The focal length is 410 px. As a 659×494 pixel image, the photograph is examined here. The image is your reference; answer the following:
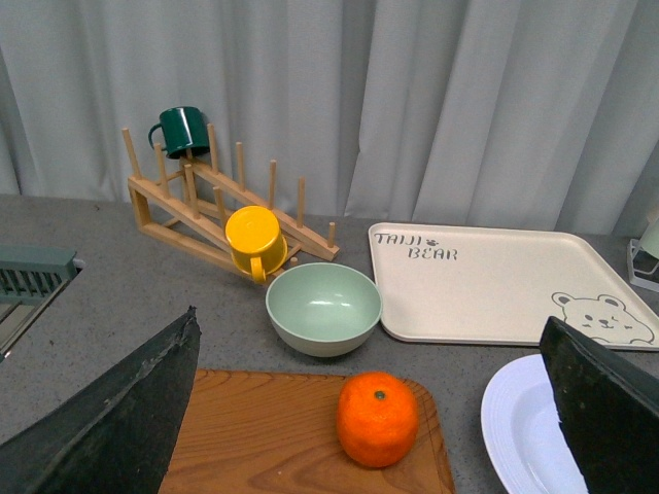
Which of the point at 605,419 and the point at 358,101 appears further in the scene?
the point at 358,101

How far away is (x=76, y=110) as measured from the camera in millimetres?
678

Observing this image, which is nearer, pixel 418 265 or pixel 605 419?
pixel 605 419

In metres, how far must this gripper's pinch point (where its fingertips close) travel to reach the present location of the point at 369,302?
0.406

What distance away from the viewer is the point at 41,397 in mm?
411

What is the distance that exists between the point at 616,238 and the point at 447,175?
0.357 metres

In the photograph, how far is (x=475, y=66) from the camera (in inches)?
23.54

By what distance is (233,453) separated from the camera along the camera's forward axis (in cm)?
36.4

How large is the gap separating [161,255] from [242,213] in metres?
0.195

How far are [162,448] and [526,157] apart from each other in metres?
0.734

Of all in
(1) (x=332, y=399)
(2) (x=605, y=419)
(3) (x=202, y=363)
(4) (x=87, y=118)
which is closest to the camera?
(2) (x=605, y=419)

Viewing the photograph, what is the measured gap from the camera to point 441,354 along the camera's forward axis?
49.4 centimetres

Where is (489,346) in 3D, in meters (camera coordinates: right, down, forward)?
(0.201, 0.116, 0.511)

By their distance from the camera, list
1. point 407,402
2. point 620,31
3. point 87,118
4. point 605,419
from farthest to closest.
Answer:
1. point 87,118
2. point 620,31
3. point 407,402
4. point 605,419

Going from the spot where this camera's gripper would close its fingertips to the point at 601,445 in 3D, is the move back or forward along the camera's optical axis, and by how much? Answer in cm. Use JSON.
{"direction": "back", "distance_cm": 2.2}

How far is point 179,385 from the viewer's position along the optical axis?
0.088 m

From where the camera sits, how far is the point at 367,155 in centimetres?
69.1

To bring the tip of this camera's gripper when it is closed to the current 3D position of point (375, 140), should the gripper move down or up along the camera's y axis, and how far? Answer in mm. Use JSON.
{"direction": "up", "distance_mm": 204}

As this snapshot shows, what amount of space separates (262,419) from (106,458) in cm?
35.2

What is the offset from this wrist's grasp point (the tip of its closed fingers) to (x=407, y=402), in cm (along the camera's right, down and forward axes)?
(5.6, 10.7, 24.2)

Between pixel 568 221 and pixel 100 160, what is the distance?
2.875ft

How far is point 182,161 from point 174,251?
6.33 inches

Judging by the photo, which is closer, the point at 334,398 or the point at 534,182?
the point at 334,398

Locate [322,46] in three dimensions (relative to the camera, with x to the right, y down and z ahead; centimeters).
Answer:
(-0.8, -30.4, 60.2)

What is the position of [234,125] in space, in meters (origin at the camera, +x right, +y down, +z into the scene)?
(-0.159, -0.216, 0.690)

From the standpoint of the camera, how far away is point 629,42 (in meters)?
0.610

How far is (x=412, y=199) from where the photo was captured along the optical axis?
29.49 inches
